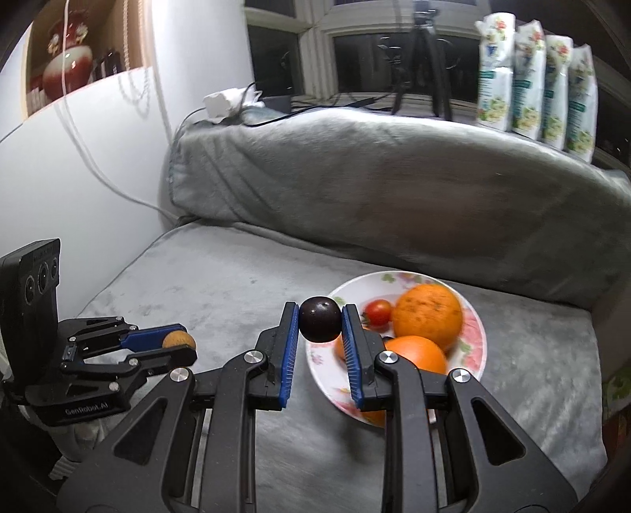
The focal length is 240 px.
Estimate the distance between the camera and the plate. I need it in cm. Return JSON. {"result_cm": 20.9}
How far is the dark plum from me, looking through this camera (cm)? Return JSON. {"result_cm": 11.4}
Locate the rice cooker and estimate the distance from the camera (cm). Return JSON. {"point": null, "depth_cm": null}
